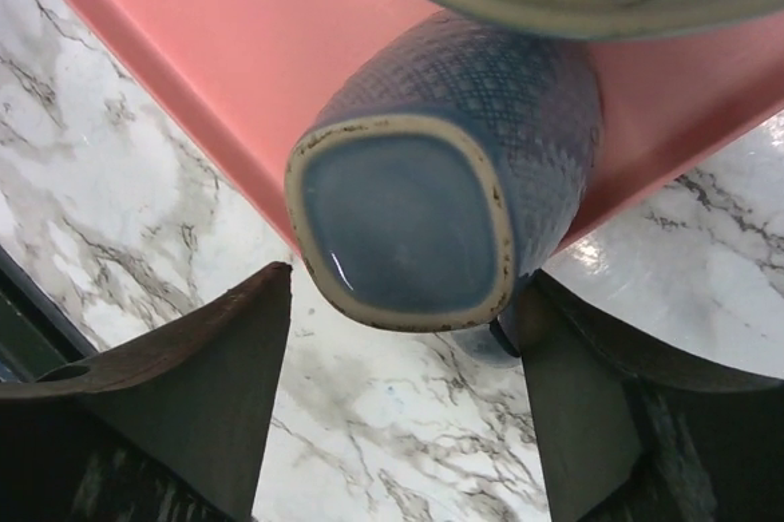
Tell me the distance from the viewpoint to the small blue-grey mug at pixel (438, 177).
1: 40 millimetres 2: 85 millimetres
2
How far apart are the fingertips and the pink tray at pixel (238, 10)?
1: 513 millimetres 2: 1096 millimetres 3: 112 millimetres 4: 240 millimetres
3
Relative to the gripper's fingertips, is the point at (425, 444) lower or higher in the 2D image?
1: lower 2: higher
1
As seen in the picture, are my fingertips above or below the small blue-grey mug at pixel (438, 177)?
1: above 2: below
2
